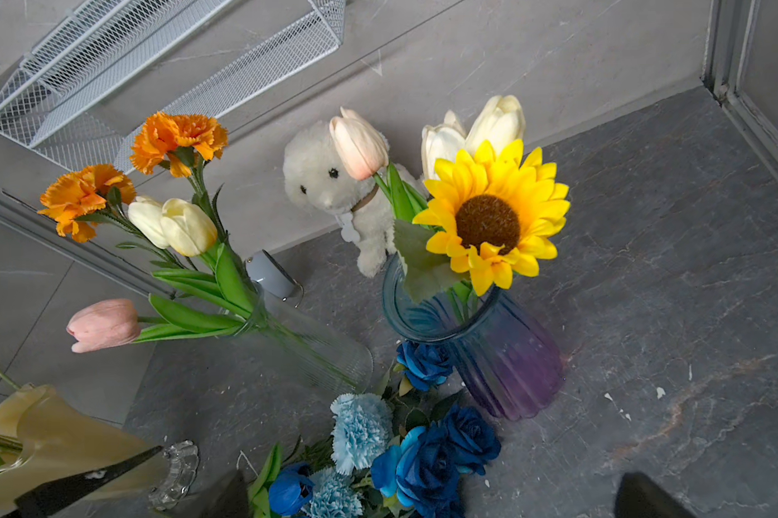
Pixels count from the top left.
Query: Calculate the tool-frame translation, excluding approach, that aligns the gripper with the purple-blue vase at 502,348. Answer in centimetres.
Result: Shift 4.9 centimetres right and 10.3 centimetres down.
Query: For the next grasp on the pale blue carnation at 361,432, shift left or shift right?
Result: Pretty sure it's left.
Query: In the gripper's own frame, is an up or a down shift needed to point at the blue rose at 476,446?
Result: Go down.
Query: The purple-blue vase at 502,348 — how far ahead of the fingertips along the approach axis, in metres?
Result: Around 0.190 metres forward.
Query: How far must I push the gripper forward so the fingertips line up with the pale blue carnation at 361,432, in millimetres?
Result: About 211 millimetres along the axis.
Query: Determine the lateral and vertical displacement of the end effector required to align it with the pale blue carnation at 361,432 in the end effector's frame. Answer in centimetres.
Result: Move 8.3 centimetres left and 21.7 centimetres down.
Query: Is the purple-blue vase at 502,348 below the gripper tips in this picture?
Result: No.
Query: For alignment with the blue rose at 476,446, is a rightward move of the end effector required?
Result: yes
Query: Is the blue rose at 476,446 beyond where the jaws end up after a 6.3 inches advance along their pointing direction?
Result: yes
